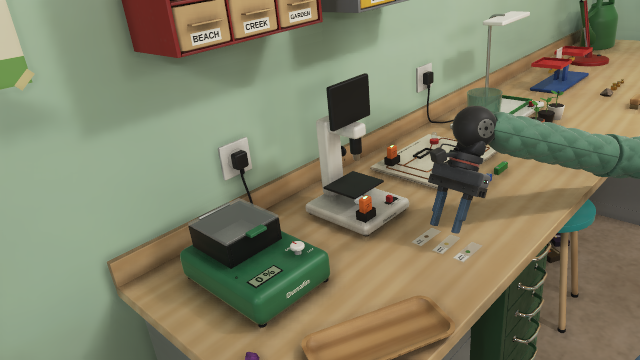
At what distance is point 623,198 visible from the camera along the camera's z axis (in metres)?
2.391

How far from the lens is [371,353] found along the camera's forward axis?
2.627 feet

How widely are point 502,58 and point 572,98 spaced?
0.364 meters

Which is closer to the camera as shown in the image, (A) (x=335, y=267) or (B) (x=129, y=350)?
(A) (x=335, y=267)

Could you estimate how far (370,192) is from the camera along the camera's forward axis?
1248 millimetres

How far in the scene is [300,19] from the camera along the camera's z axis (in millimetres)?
1028

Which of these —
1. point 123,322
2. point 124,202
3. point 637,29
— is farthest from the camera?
point 637,29

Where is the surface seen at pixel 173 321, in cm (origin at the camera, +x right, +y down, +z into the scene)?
(-27.2, 26.2, 92.3)

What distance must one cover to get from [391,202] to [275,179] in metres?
0.312

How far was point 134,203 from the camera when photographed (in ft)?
3.392

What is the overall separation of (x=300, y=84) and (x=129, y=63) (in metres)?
0.460

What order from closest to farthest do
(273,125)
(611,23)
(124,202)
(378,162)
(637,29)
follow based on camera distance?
(124,202) < (273,125) < (378,162) < (611,23) < (637,29)

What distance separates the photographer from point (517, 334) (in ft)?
4.865

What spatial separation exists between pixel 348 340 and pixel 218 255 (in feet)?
0.971

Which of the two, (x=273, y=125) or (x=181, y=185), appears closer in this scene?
(x=181, y=185)

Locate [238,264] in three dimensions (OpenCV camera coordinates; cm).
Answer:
(-15.5, 16.0, 94.5)

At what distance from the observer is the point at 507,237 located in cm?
106.6

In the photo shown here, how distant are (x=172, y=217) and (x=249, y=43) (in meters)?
0.432

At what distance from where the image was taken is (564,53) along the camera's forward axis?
2.013m

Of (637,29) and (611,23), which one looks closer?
(611,23)

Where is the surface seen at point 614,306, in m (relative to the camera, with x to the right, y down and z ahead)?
(1.133, 0.487, 1.915)

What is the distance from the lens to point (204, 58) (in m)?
1.070

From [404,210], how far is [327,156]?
22.9cm
